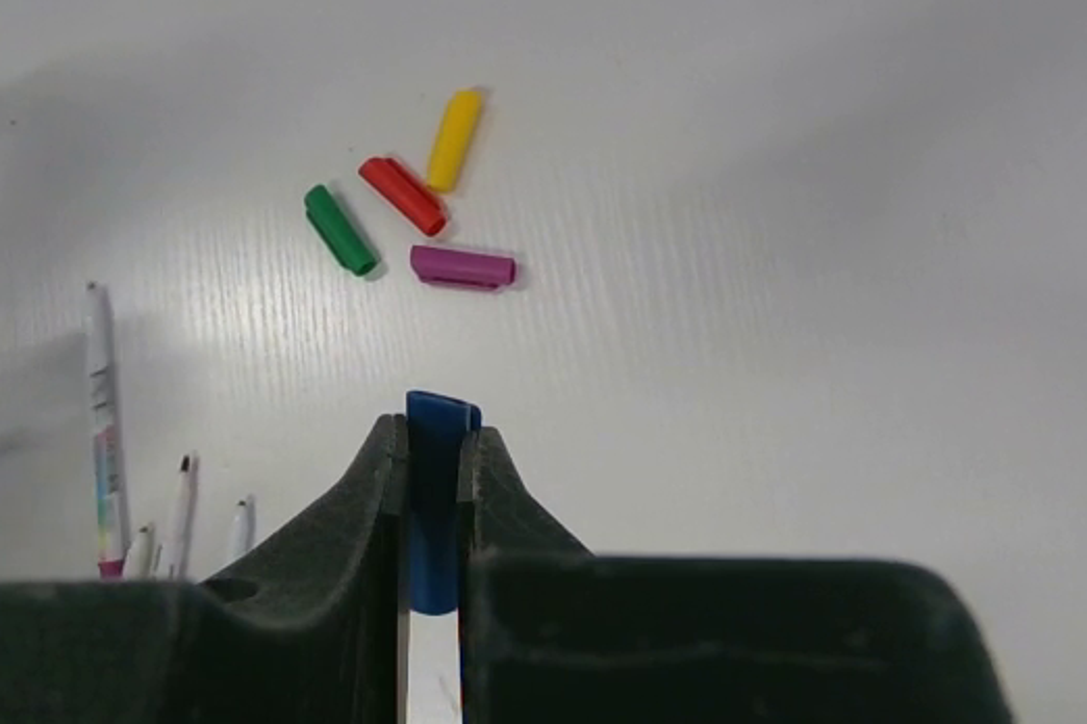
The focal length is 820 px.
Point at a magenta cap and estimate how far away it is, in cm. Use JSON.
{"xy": [438, 265], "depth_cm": 32.3}
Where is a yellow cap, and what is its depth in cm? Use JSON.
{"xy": [467, 105], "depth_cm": 33.2}
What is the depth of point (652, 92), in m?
0.320
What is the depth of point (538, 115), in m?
0.331
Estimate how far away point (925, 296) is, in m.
0.285
